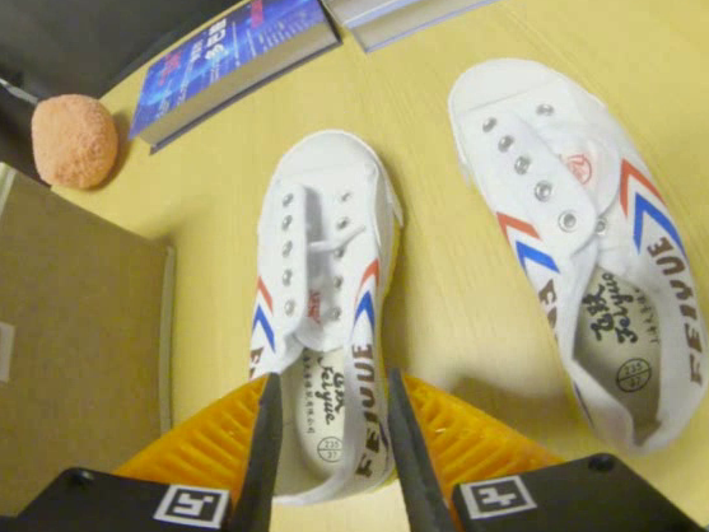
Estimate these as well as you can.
Ranking pixel 544,489 and the blue book at pixel 234,65 by depth, the farther comes out as the blue book at pixel 234,65.
Ranking pixel 633,371 and the orange ball at pixel 74,143 by depth, the farther comes out as the orange ball at pixel 74,143.
From the viewpoint of this photo, pixel 439,381 is 8.4 inches away.
From where the picture was taken, pixel 583,79 is about 8.8 inches away.
